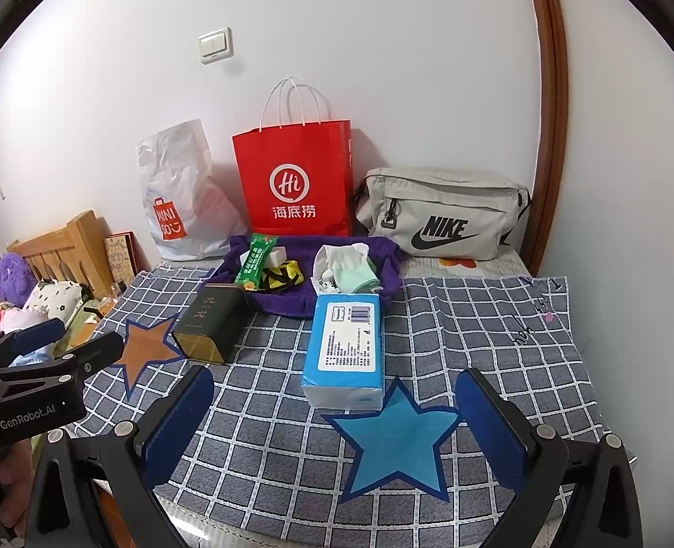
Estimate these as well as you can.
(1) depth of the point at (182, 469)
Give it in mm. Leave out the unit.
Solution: 240
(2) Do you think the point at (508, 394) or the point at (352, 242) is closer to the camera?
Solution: point at (508, 394)
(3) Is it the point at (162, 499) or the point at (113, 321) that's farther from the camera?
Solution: point at (113, 321)
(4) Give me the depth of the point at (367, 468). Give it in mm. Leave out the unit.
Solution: 248
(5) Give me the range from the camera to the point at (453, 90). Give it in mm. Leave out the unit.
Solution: 507
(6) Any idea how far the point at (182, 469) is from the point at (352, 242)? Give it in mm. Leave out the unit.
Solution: 506
